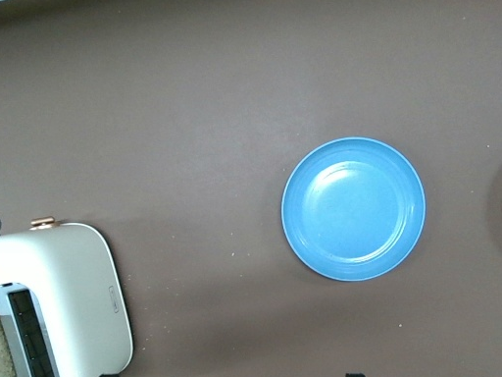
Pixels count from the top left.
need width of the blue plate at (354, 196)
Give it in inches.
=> 7.8in
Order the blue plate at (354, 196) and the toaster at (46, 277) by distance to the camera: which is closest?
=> The toaster
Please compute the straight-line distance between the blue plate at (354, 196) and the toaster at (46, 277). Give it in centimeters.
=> 39.8cm
